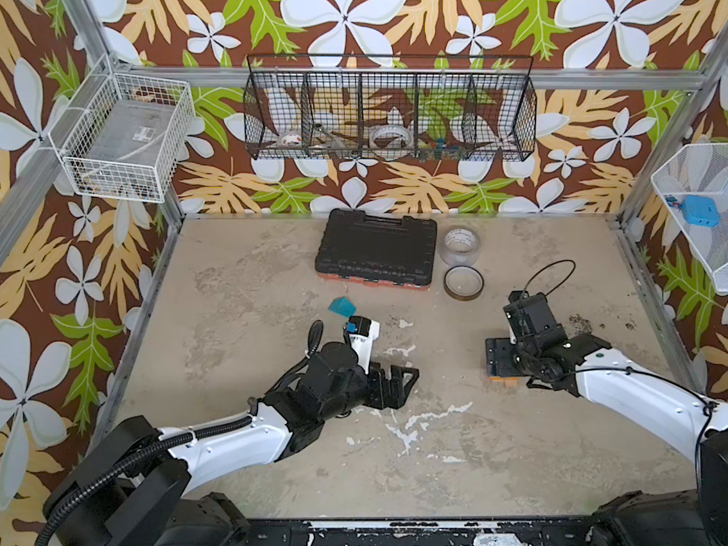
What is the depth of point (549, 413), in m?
0.909
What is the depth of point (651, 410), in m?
0.519
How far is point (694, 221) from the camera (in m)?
0.862
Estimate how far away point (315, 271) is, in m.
1.085
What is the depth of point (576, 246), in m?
1.168
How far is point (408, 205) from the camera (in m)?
1.259
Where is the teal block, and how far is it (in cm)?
(341, 306), 103.1 cm
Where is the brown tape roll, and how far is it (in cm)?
(462, 282), 109.3 cm
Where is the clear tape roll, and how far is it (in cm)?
(460, 245), 116.4 cm
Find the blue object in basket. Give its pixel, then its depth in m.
(699, 210), 0.873 m
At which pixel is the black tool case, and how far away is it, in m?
(395, 252), 1.087 m
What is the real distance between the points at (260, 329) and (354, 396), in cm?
37.3
